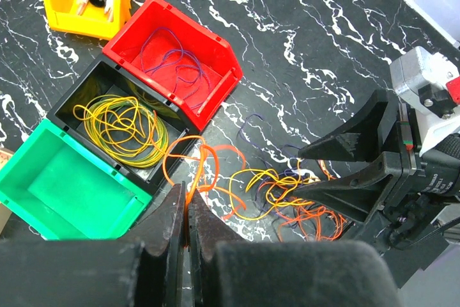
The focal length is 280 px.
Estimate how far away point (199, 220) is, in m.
0.092
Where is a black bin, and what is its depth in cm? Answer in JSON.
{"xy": [105, 79], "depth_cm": 43.5}
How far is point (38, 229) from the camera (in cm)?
35.0
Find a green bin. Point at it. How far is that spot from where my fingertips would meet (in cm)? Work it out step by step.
Where the fingertips would meet: pixel (185, 189), depth ≈ 14.9 cm
Green bin: pixel (56, 185), depth ≈ 43.4 cm
Forward = object depth - fingertip depth = 43.4 - 14.9 = 28.5 cm
Right of the fingertips ≈ -20.8 cm
Down from the fingertips ≈ 2.8 cm
Total distance = sqrt(forward^2 + right^2 + down^2) = sqrt(28.5^2 + (-20.8)^2 + 2.8^2) = 35.4 cm
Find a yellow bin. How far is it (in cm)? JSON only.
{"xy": [90, 25], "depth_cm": 44.0}
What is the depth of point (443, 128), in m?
0.217
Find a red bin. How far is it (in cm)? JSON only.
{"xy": [163, 47], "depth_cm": 47.6}
